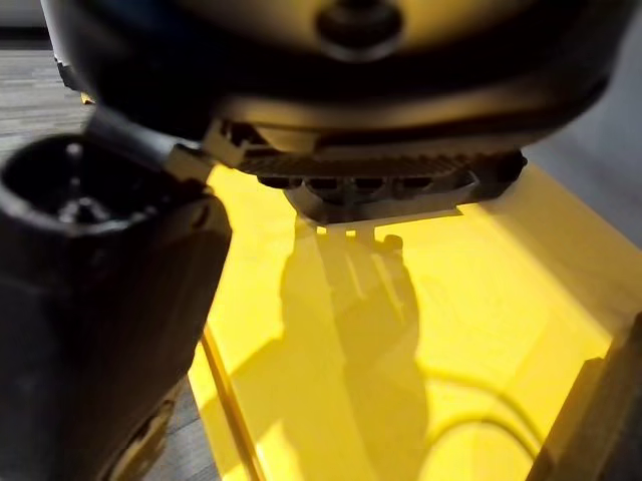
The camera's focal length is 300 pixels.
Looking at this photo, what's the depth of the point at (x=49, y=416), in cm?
The depth is 4.7cm.

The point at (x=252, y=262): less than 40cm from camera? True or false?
True

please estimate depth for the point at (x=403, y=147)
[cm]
The depth is 6.0cm.

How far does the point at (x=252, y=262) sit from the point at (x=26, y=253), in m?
The distance is about 0.170m.

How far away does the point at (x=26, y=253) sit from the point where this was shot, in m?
Maybe 0.040m.

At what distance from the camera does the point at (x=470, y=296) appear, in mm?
I'd say 249mm.

